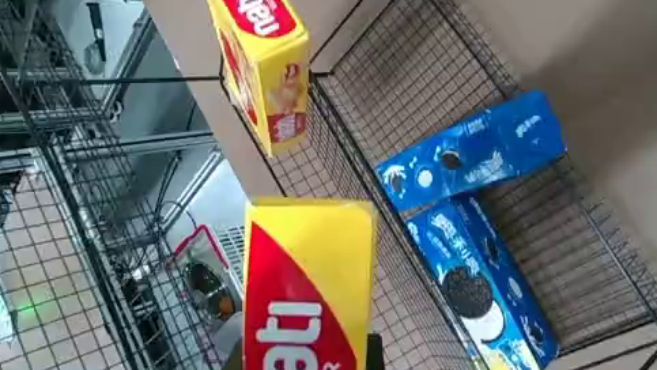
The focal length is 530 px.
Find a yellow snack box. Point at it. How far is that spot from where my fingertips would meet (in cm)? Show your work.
Where the fingertips would meet: pixel (311, 356), depth ≈ 15.6 cm
Yellow snack box: pixel (309, 248), depth ≈ 12.7 cm
Forward = object depth − fingertip depth = 12.7 − 15.6 = -2.9 cm
Right of the fingertips ≈ 0.1 cm
Down from the fingertips ≈ -3.6 cm
Straight-line distance = √(forward² + right² + down²) = √((-2.9)² + 0.1² + (-3.6)²) = 4.6 cm
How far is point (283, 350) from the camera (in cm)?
12.4
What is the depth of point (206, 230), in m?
1.63
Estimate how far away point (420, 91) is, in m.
0.56
